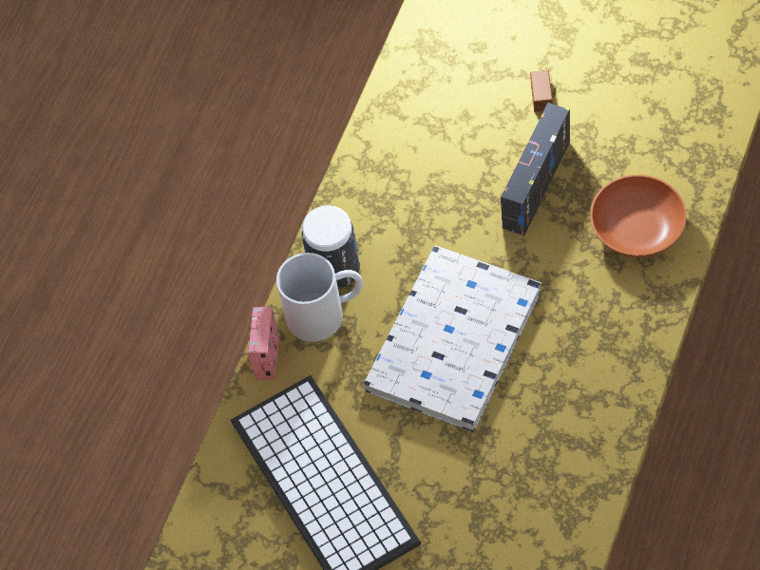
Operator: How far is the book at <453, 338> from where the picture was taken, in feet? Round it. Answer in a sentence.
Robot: It's 9 ft away.
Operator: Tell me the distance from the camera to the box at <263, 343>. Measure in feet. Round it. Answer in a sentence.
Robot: It's roughly 9 ft from the lens.
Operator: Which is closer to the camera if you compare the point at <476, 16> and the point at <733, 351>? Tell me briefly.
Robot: Going with the point at <476, 16>.
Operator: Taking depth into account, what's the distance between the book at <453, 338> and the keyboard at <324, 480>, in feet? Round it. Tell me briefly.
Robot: Close to 1 ft.
